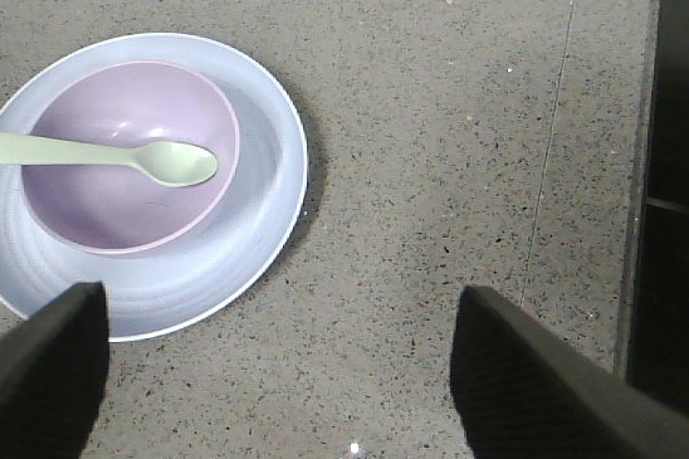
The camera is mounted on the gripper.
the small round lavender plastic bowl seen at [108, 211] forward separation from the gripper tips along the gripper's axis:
10.5 inches
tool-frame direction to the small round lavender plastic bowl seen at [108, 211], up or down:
down
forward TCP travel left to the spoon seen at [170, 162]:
11.1 inches
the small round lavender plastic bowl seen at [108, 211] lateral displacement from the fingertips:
4.4 inches to the left
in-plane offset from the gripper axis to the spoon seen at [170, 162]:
2.9 inches to the left; 2.7 inches down
